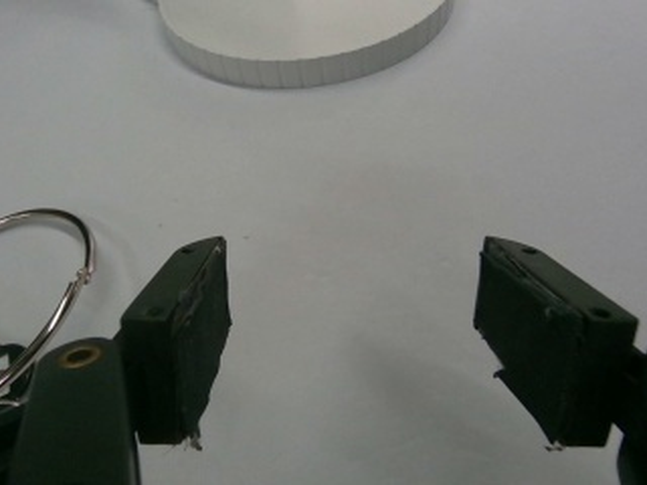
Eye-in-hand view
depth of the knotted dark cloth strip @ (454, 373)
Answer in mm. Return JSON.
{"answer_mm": null}
Give a pixel on the white tabletop, and its distance along the optical axis in mm. Return JSON.
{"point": [516, 152], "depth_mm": 182}
